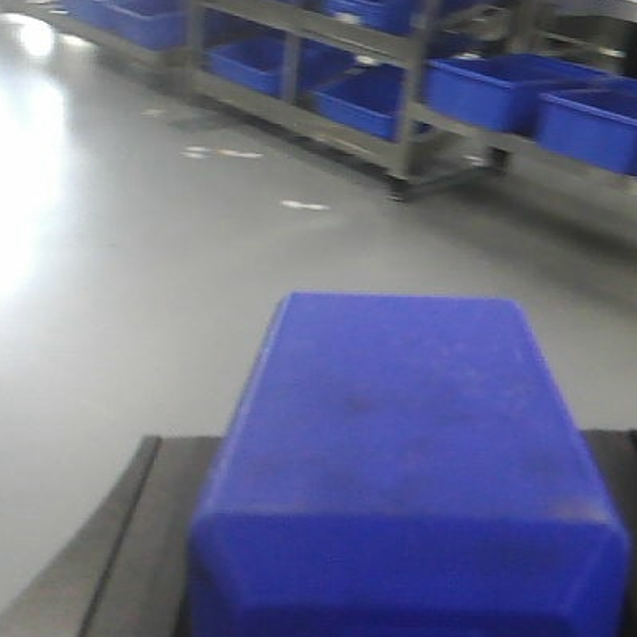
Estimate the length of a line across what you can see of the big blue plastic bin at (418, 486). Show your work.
Real size ≈ 4.1 cm
Edge pixels: (205, 486), (604, 486)
Apparent size = 604 − 205 = 399 px
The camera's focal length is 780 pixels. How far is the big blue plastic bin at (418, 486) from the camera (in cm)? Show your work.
Distance = focal length × real size / apparent size = 780 × 4.1 / 399 = 8.0 cm
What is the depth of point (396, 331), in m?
0.111
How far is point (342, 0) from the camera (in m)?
2.693
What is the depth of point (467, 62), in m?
2.650
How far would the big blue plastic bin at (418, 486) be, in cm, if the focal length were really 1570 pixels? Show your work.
Distance = focal length × real size / apparent size = 1570 × 4.1 / 399 = 16.1 cm
